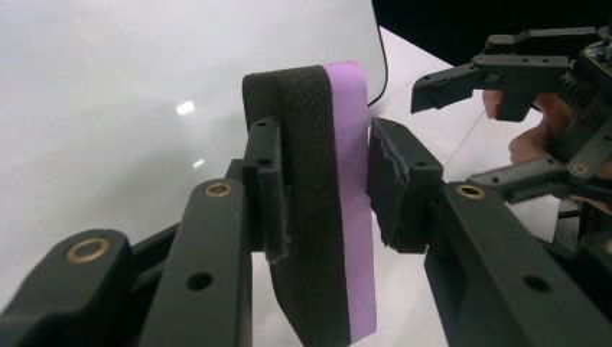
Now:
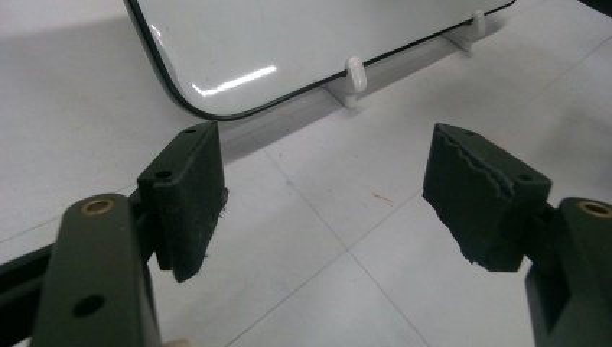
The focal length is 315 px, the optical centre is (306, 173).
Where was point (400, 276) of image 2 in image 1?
out of view
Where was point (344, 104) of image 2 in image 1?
hidden
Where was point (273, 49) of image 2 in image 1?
out of view
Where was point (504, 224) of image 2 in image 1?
on the gripper
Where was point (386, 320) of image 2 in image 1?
out of view
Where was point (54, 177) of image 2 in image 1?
out of view
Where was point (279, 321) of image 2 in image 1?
out of view
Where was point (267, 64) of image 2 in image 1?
out of view
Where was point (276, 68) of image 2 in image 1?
out of view
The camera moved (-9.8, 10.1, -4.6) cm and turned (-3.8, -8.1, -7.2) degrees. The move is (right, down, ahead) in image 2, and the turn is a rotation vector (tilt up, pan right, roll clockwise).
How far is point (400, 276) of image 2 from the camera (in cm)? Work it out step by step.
In image 1: out of view, so can't triangulate
Depth ≈ 16.1 cm
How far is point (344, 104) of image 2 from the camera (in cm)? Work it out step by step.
In image 1: hidden, so can't triangulate
Depth ≈ 22.6 cm
